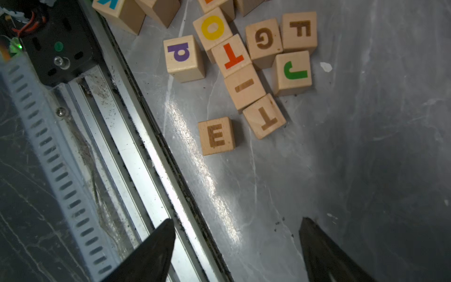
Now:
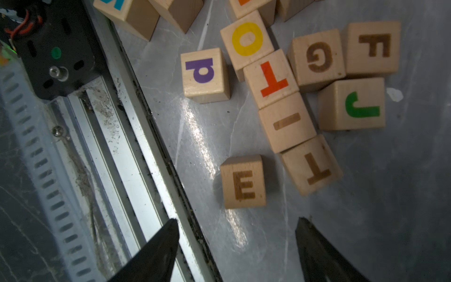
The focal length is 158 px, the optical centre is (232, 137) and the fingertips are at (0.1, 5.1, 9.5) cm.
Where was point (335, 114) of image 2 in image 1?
[278, 78]
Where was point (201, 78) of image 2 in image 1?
[180, 58]
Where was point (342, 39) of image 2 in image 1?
[279, 25]
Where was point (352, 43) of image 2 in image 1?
[285, 27]
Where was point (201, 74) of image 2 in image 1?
[180, 54]
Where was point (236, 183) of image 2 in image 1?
[210, 135]
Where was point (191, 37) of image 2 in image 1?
[172, 30]
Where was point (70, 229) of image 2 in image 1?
[74, 196]
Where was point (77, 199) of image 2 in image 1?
[79, 169]
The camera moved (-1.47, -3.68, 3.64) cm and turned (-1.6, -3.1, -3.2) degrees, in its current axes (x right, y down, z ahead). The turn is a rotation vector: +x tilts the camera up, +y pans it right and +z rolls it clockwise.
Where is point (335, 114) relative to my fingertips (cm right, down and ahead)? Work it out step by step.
Match in image 1: (278, 78)
Lens distortion: small
Without the rotation = (278, 78) rotated by (1.6, 3.1, 3.2) degrees = (291, 75)
Shift in x = 291 - 335 = -44 px
Pixels from centre = 291 - 232 = 59 px
Depth = (focal length * move right - pixels from centre * move ahead) / shift = (158 * (-1.47) - 59 * 3.64) / (-44) = (-232.26 - 214.76) / (-44) = -447.02 / (-44) = 10.2 cm
Right of the camera = (x - centre x) * depth / focal length = (335 - 232) * 10.2 / 158 = 6.6 cm
Down from the camera = (y - centre y) * depth / focal length = (114 - 137) * 10.2 / 158 = -1.5 cm
Offset = (right, down, depth) - fingertips = (6.6, -1.5, 10.2) - (0.1, 5.1, 9.5) = (6.5, -6.6, 0.7) cm
Between the fingers? no
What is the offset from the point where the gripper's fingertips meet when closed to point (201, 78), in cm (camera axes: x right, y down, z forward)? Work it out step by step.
Match in image 1: (180, 58)
Lens distortion: small, but non-square pixels can throw off triangulation
Depth by eye: about 10.9 cm
Right of the camera: about -2.1 cm
Down from the camera: about -3.8 cm
Offset = (right, down, depth) - fingertips = (-2.1, -3.8, 10.9) - (0.1, 5.1, 9.5) = (-2.2, -8.9, 1.4) cm
Between the fingers? no
